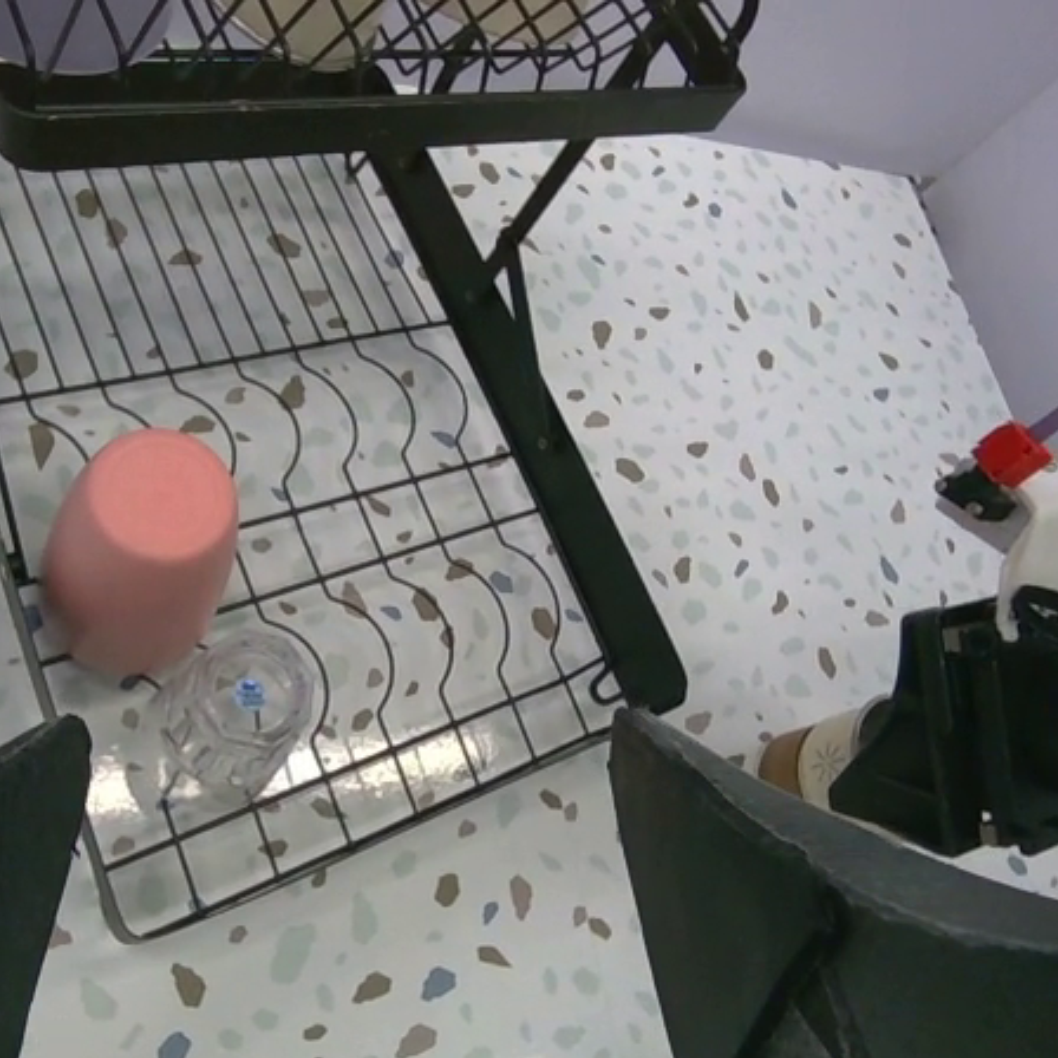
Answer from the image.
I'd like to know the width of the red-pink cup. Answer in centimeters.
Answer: 6 centimetres.
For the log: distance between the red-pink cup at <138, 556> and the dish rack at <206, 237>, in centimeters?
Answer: 29 centimetres.
